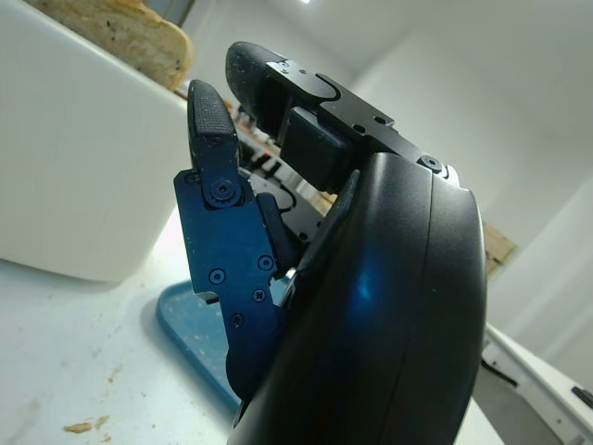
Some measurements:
Give me the depth of the spot at (x=496, y=116). Tell me briefly. -> That's 317.1 cm.
What's the as-the-crow-flies distance from the spot at (x=441, y=89) to the spot at (x=170, y=409)? Tell me briefly. -> That's roughly 388.0 cm.
Camera-wise, the spot at (x=102, y=66) or the spot at (x=76, y=298), which is closer? Tell me briefly. -> The closer one is the spot at (x=102, y=66).
Check if the spot at (x=101, y=121) is closer to camera than the spot at (x=437, y=128). -> Yes
Which has the larger distance to the camera, the spot at (x=441, y=89) or the spot at (x=170, y=409)? Tell me briefly. -> I think the spot at (x=441, y=89).
Kindly provide the distance between the spot at (x=76, y=298) and the spot at (x=496, y=116). Tell me briefly. -> About 408.9 cm, straight-line.
